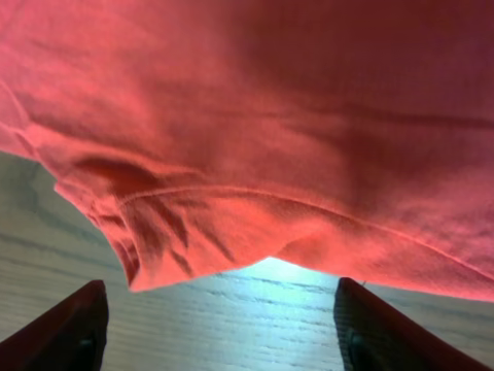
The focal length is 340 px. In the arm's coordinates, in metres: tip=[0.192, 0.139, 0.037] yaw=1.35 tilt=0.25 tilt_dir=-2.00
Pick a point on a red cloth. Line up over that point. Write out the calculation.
Red cloth: pixel (315, 133)
Where the gripper would land: (244, 235)
Error right in the picture ≈ 0.023 m
Error up in the picture ≈ 0.041 m
Picture right, in the arm's axes = (cos(yaw), sin(yaw)) = (cos(1.35), sin(1.35)) = (0.219, 0.976)
Picture up, in the arm's axes = (-sin(yaw), cos(yaw)) = (-0.976, 0.219)
Move = error right × picture right + error up × picture up = 0.023 × (0.219, 0.976) + 0.041 × (-0.976, 0.219) = (-0.035, 0.031) m
New position = tip + move = (0.192, 0.139) + (-0.035, 0.031) = (0.157, 0.170) m
Distance to move = √((-0.035)² + 0.031²) = 0.047 m
Lined up before moving (within 0.02 m)? 0.047 ≥ 0.02, so no
